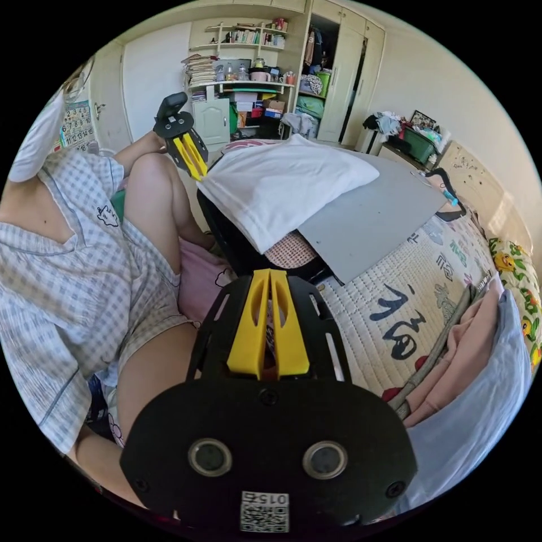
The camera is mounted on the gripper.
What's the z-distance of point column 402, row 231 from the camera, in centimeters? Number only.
25.0
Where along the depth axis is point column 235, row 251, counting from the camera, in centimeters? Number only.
22.5
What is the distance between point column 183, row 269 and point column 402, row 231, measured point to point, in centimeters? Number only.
66.1
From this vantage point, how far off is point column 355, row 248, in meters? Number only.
0.210
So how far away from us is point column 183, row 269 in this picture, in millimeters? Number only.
540
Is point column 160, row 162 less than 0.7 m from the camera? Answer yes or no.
yes
